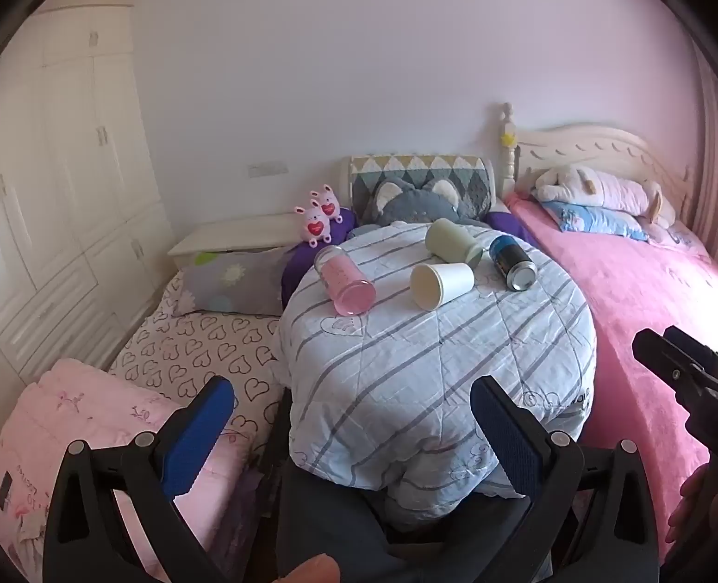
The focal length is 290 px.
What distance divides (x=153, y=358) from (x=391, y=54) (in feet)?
5.91

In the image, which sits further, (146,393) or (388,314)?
(146,393)

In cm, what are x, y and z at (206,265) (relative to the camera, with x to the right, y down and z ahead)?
(-74.8, -13.2, 125.9)

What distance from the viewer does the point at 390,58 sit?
3.462ft

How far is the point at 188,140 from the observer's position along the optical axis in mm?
1423

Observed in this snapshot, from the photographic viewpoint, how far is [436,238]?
21.65 inches

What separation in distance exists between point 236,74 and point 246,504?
1944 mm

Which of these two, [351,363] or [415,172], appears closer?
[351,363]

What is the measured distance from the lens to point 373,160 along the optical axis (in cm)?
128.6

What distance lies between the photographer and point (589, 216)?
97.3cm

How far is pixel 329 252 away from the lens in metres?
0.49

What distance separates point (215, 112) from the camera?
1310mm

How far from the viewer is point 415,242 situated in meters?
0.64

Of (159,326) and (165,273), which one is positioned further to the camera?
(165,273)

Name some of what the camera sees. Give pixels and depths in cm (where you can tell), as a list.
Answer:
- grey plush toy [416,202]: 113.3 cm
- striped quilt-covered mound [440,353]: 37.0 cm
- pale green cup [451,241]: 52.7 cm
- pink bed [634,288]
- blue-black can [511,263]: 44.6 cm
- heart-print sheet [203,353]: 99.7 cm

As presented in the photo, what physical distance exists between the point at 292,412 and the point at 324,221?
0.73m

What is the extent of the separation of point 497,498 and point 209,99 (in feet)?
6.89

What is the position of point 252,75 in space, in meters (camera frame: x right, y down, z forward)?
(-0.581, -1.217, 1.171)
